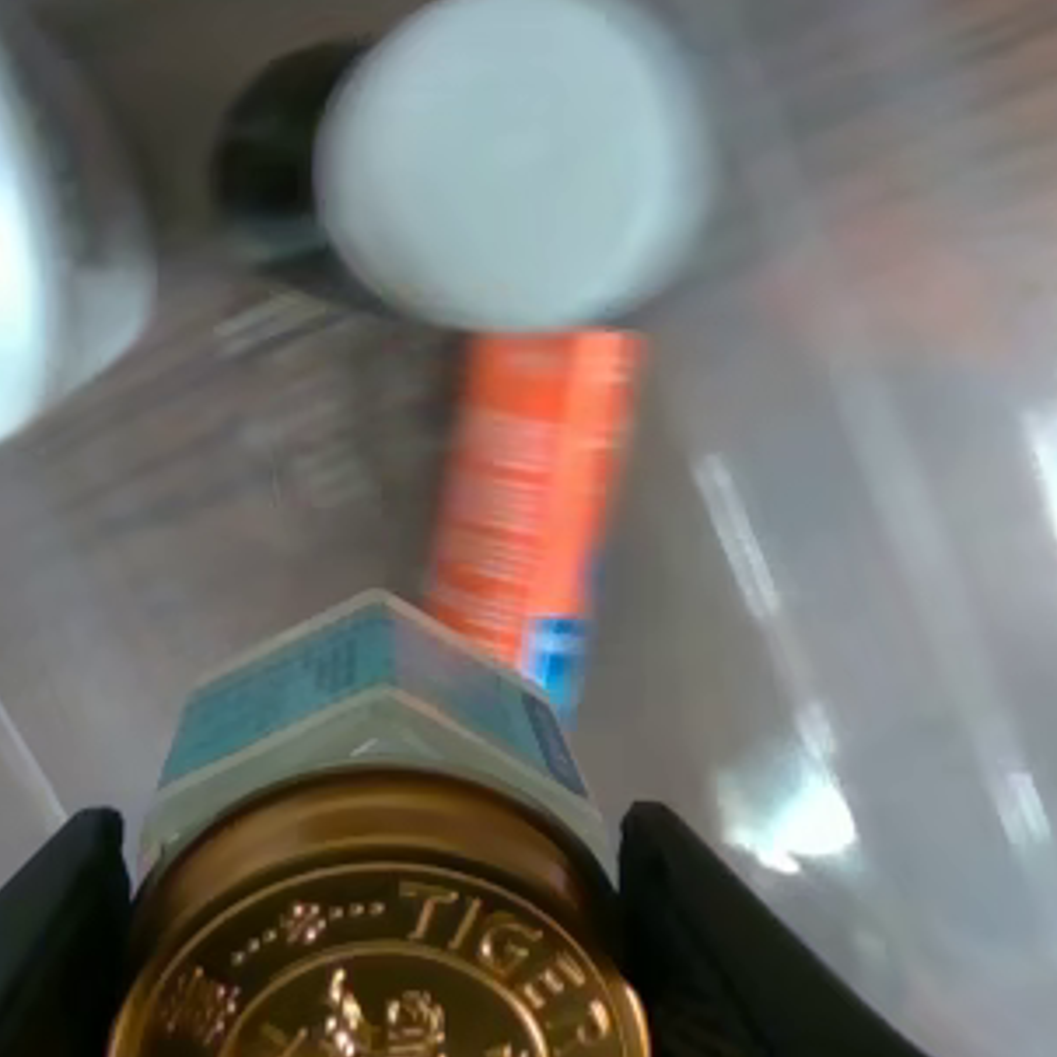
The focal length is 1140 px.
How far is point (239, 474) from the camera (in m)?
0.21
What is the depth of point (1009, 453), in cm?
22.8
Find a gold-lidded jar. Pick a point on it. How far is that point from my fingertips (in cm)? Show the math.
Where the fingertips would meet: pixel (375, 869), depth ≈ 9.5 cm
Gold-lidded jar: pixel (369, 925), depth ≈ 7.7 cm
Ahead = object depth − fingertip depth = 7.7 − 9.5 = -1.8 cm
Right of the fingertips ≈ 0.0 cm
Down from the fingertips ≈ -0.3 cm
Total distance = √(ahead² + right² + down²) = √((-1.8)² + 0.0² + (-0.3)²) = 1.8 cm
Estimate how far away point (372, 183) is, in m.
0.10
